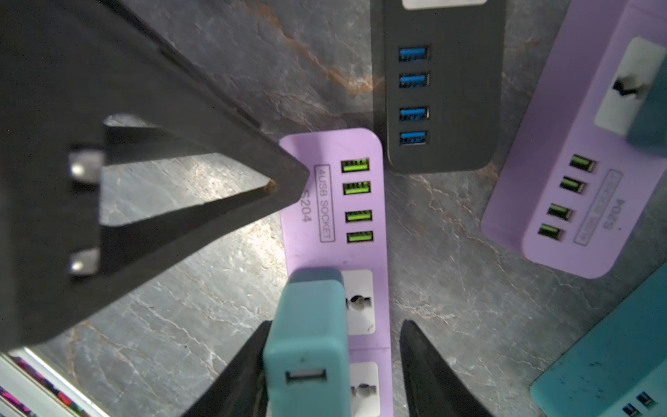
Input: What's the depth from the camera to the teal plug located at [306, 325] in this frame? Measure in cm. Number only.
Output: 7.6
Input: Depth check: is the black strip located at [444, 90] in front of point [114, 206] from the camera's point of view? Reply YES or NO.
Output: YES
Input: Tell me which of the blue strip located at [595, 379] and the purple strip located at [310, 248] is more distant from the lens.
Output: blue strip
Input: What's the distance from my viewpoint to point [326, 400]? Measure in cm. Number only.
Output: 7.2
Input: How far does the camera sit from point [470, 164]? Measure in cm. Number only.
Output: 10.4
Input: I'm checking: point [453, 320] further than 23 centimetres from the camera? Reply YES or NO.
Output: NO
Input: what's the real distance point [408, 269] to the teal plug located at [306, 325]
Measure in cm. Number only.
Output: 8.9
